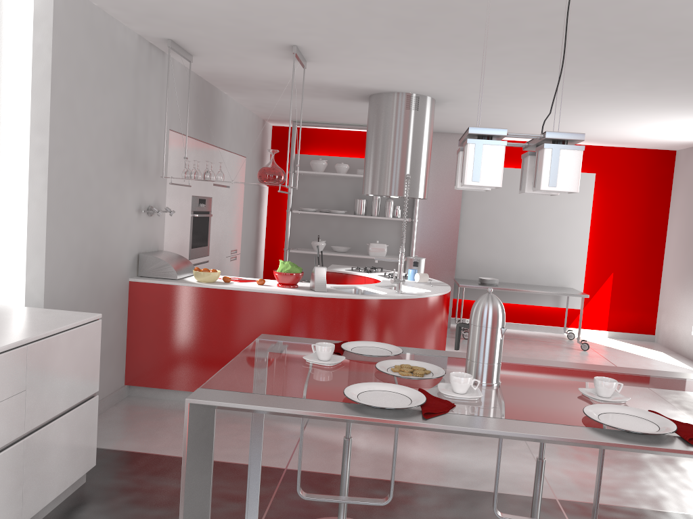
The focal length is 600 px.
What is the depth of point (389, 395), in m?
1.553
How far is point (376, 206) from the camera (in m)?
7.665
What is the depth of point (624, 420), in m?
1.506
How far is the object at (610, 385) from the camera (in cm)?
172.0
